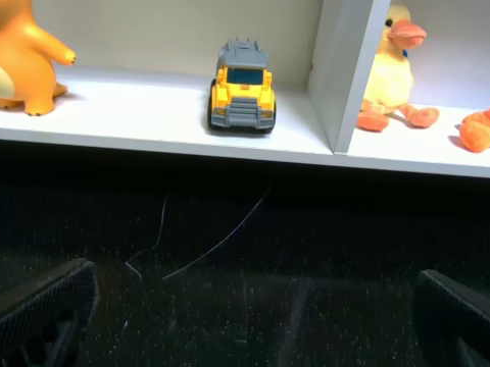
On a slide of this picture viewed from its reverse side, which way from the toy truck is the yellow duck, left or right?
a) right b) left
b
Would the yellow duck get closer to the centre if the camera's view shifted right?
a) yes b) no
a
